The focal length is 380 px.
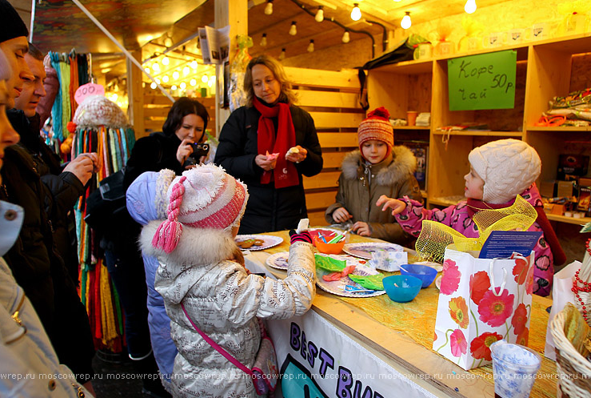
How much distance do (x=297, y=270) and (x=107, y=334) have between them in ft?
6.19

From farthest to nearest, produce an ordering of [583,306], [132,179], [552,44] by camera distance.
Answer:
1. [552,44]
2. [132,179]
3. [583,306]

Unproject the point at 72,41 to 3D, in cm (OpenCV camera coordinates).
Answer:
(-257, -181, 429)

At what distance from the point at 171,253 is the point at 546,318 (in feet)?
3.98

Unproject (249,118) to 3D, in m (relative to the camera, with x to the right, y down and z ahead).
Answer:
(-0.32, -0.55, 2.60)

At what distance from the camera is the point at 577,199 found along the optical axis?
98.5 inches

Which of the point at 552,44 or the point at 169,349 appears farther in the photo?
the point at 552,44

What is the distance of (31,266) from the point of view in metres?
1.08

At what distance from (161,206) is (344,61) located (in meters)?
3.91

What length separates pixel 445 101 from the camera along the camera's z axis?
319cm

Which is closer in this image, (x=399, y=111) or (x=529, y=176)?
(x=529, y=176)

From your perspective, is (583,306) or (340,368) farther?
(340,368)

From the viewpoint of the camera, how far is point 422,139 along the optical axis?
3.65m

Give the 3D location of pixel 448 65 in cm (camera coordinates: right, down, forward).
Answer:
(121, -106, 302)

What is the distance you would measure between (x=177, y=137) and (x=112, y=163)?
0.57 m

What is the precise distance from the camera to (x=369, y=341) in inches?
42.2

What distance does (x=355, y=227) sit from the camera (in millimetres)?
2205

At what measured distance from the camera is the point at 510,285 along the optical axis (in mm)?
923

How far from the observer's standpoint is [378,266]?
1585mm

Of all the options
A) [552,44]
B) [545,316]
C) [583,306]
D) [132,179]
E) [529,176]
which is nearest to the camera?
[583,306]

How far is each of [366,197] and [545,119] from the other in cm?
129

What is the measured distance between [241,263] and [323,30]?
369 cm

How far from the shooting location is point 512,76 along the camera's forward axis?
2.65m
